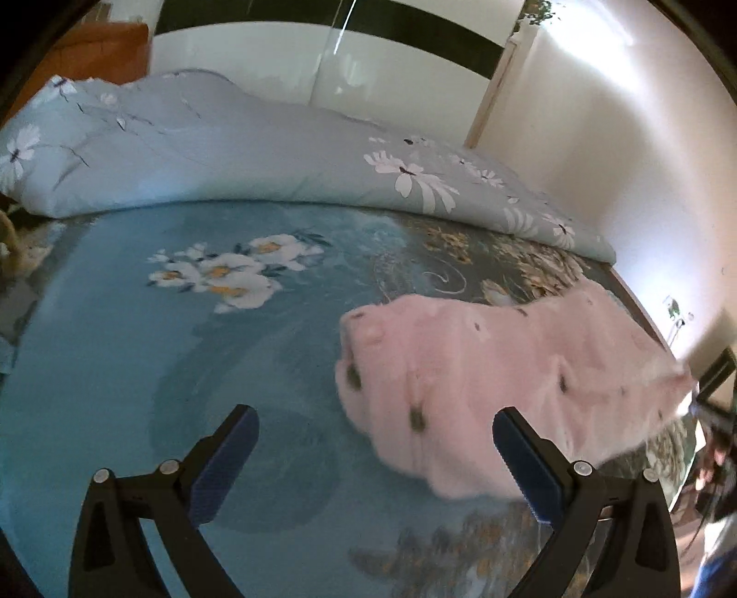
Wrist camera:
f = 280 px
ok so the spot at pixel (201,288) and the spot at pixel (496,140), which one is further away from the camera in this shot
Answer in a sentence.
=> The spot at pixel (496,140) is farther.
How far away does the spot at pixel (235,289) sit from the point where this was shot, in mm? Tell me briefly.
=> 283 mm, roughly.
What is the depth value of the spot at pixel (383,388), in mm? Tell me briefly.
=> Maybe 183 mm.
Say the depth of the spot at pixel (374,470). [mm] Answer in a sentence.
=> Its depth is about 196 mm.
The spot at pixel (388,381) — depth, in mm? Tell me briefly.
=> Somewhere near 183 mm.
what is distance of the spot at pixel (242,393) to the camera
[mm] Answer in a sentence.
=> The camera is 210 mm from the spot at pixel (242,393).
